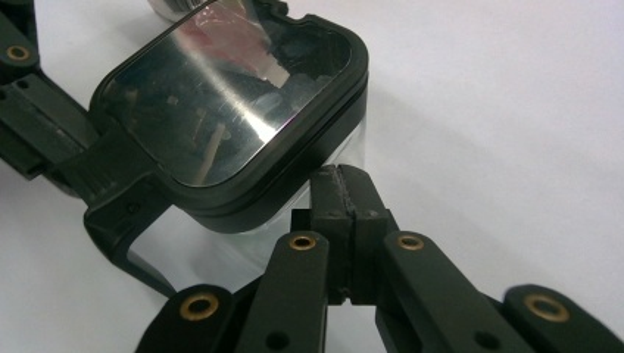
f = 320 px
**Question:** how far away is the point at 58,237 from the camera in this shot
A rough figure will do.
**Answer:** 18 cm

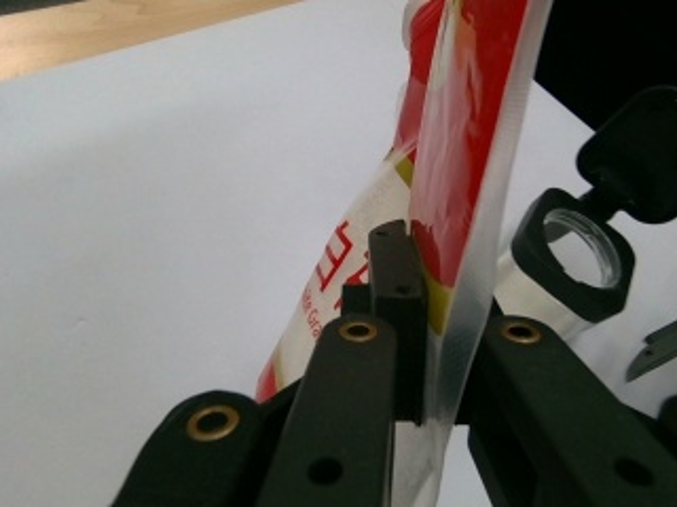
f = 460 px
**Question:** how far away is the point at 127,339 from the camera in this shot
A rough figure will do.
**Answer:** 24 cm

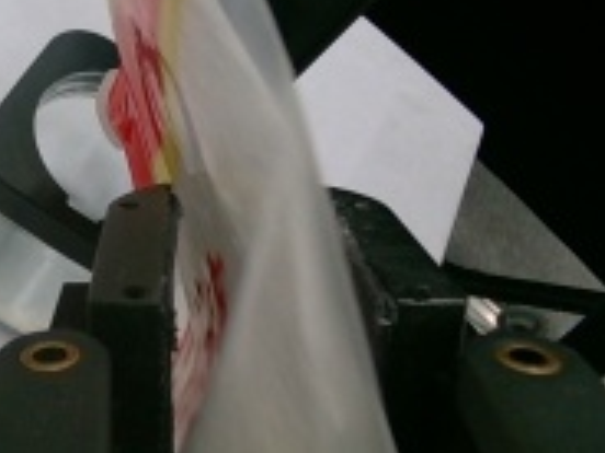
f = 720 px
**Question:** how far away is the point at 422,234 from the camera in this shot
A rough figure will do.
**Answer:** 42 cm

